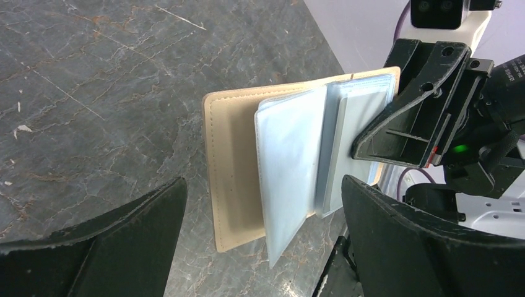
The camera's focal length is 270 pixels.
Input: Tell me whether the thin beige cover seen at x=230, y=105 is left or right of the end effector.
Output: Left
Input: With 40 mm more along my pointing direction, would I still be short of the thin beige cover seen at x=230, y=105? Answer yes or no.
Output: No
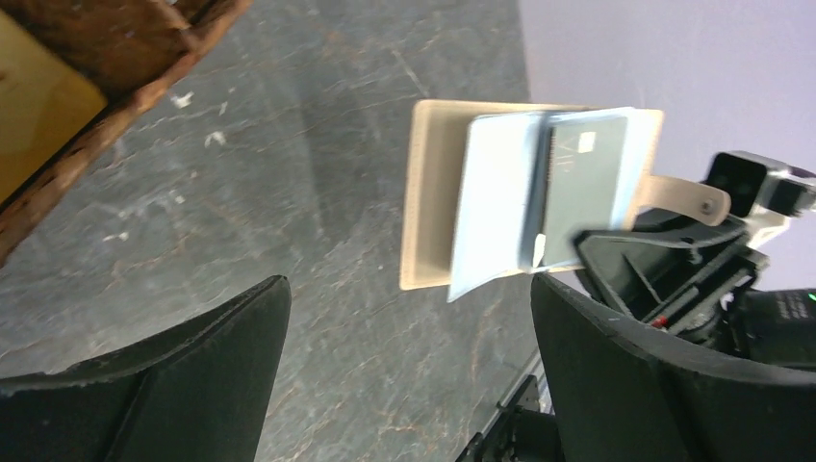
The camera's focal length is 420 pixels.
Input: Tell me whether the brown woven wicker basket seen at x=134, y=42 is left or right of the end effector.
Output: Left
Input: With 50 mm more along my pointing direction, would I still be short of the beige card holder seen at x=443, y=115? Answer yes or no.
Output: Yes
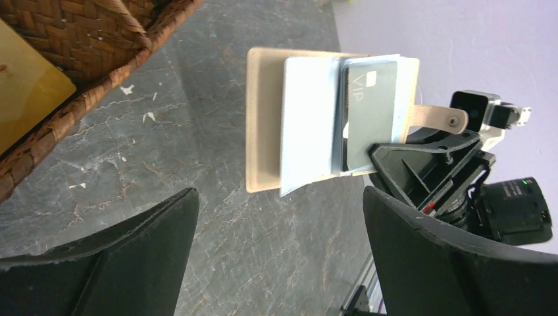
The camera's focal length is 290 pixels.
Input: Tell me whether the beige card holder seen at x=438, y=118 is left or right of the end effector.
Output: Right
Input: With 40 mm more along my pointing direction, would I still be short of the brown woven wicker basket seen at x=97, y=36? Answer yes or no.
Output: Yes
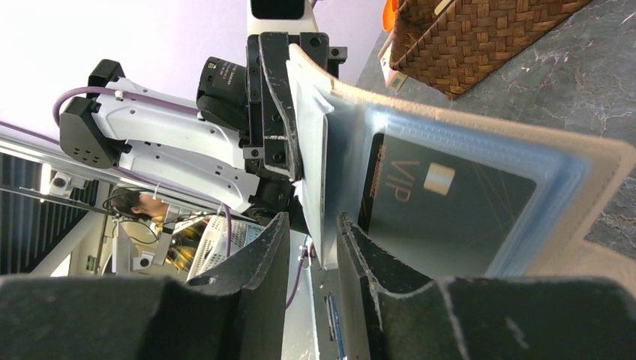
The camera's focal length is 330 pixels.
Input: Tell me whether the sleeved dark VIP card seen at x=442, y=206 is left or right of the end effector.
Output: Right
